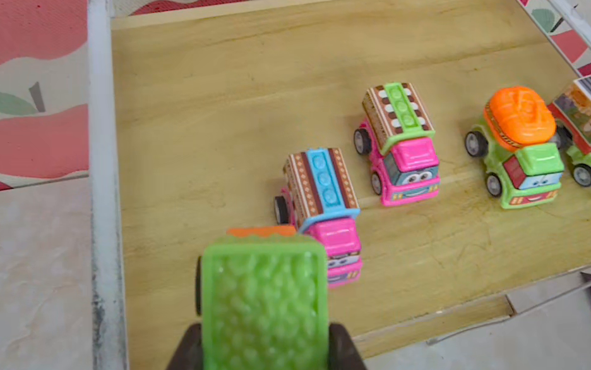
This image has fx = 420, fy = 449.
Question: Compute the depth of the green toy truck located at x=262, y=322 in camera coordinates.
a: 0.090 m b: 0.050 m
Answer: a: 0.090 m

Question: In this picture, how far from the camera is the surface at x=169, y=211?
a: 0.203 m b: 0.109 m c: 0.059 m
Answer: a: 0.203 m

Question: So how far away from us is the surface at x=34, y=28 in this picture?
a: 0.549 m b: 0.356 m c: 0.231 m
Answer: b: 0.356 m

